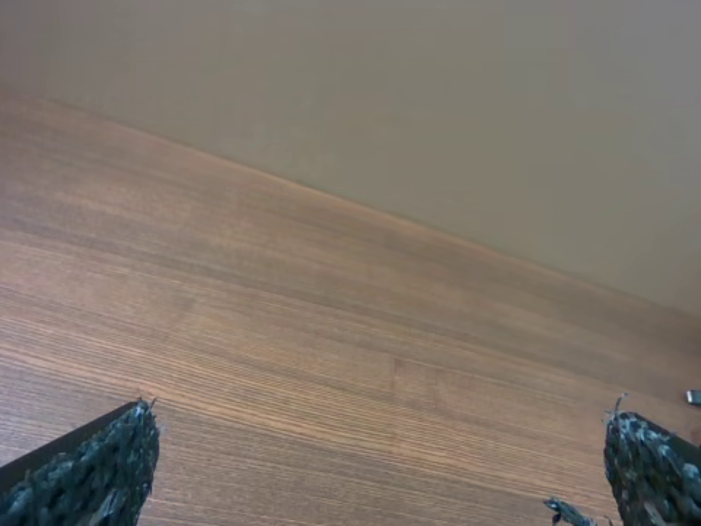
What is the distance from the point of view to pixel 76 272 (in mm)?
354

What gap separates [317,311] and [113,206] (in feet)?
0.679

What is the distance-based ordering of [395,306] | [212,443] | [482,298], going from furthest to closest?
[482,298], [395,306], [212,443]

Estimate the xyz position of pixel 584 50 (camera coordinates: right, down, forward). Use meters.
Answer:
(0.268, -0.243, 0.518)

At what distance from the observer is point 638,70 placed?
1.717ft

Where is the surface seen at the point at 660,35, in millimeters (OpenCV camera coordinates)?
(350, -257, 503)

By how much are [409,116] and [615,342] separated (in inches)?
14.30

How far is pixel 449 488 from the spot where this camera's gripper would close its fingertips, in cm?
23.2

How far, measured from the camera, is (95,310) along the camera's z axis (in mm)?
329

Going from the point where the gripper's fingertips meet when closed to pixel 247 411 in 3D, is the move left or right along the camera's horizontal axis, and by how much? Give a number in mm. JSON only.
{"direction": "left", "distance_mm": 70}

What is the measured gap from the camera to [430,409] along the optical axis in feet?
1.136

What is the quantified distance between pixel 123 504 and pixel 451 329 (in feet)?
1.250

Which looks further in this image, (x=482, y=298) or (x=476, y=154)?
(x=476, y=154)

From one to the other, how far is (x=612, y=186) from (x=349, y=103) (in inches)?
14.09

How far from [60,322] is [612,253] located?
2.131 ft

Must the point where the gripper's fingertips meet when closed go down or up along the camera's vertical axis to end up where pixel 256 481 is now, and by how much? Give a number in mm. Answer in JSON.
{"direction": "down", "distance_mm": 85}

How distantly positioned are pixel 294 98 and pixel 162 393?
1.298 feet

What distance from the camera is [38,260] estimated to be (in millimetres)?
352

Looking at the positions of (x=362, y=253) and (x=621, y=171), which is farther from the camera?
(x=621, y=171)

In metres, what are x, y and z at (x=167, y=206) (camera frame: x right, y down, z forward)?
(-0.173, -0.053, 0.466)

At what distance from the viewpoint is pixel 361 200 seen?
630 mm

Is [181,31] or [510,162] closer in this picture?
[181,31]

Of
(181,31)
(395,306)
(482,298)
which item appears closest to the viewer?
(395,306)

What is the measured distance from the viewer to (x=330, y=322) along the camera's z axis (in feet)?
1.297

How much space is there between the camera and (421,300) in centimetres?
46.8

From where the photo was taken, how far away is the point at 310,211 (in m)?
0.557

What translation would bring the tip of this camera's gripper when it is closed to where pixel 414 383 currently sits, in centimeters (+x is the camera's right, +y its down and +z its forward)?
(4.3, 5.9, 26.9)
